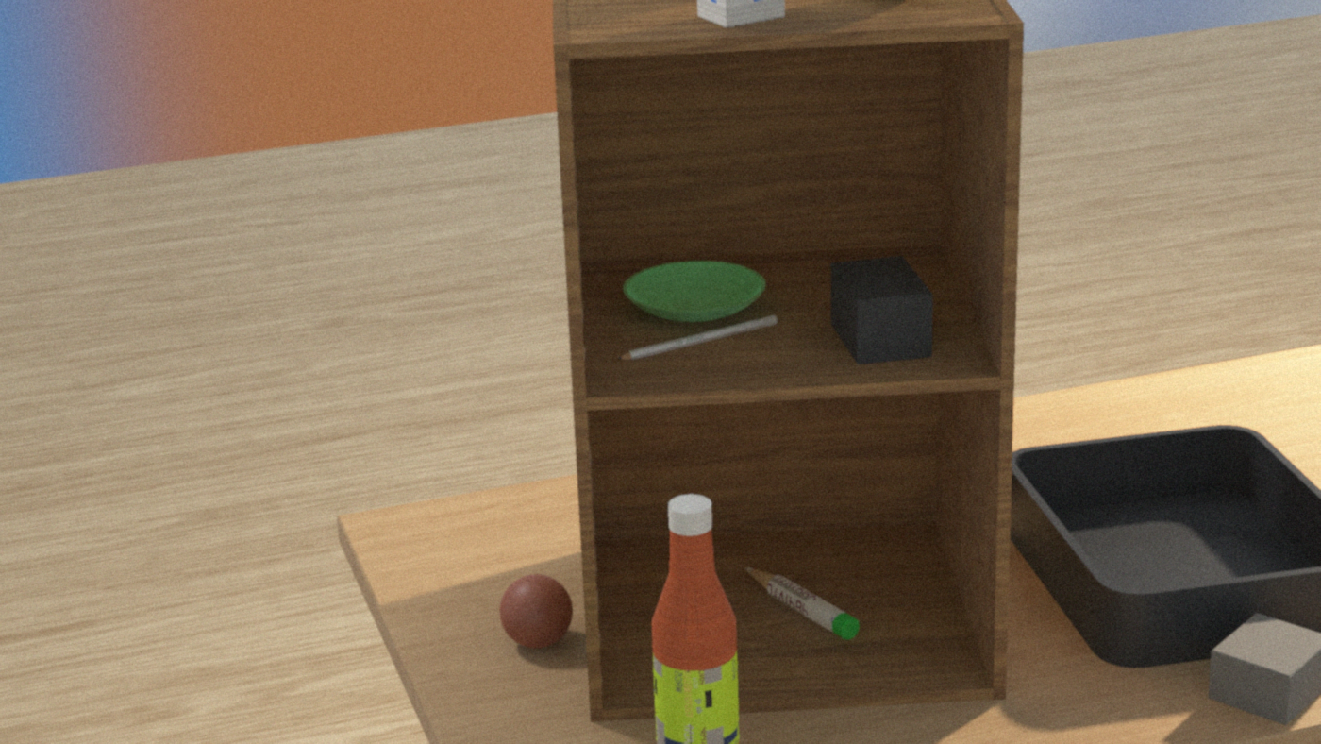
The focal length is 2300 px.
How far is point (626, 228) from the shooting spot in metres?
1.92

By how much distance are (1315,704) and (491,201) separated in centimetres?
411.5

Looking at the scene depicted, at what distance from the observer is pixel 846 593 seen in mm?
1932

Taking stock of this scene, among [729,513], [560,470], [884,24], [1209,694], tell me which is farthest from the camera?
[560,470]

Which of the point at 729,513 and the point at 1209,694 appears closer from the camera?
the point at 1209,694

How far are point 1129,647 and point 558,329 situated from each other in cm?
317.3

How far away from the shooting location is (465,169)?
5.96 m

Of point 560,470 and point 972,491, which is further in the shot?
point 560,470

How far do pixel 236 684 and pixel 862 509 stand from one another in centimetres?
182.1

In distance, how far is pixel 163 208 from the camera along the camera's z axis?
5759 millimetres

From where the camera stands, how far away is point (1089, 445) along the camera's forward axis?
2.05 metres

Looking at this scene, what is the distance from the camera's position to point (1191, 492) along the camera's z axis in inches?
82.35

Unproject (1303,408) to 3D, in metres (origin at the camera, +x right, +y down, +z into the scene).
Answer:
(0.632, 0.036, 2.264)

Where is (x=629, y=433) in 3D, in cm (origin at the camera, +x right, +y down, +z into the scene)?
(-2.7, 5.4, 199.6)

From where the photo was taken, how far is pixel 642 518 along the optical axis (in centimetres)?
202.9

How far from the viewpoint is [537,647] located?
1871mm

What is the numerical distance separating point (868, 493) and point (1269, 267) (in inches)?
130.34
